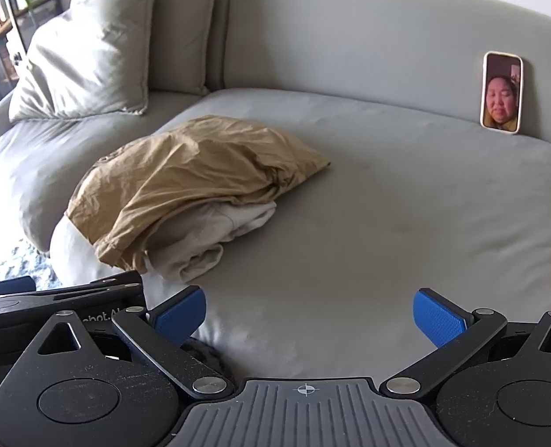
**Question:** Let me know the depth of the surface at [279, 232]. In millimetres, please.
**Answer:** 407 millimetres

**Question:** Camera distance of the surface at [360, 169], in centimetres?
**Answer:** 47.8 centimetres

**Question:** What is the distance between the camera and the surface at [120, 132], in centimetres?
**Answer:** 71.6 centimetres

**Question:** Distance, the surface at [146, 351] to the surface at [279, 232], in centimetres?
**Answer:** 33.8 centimetres

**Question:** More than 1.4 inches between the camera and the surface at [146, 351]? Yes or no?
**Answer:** yes

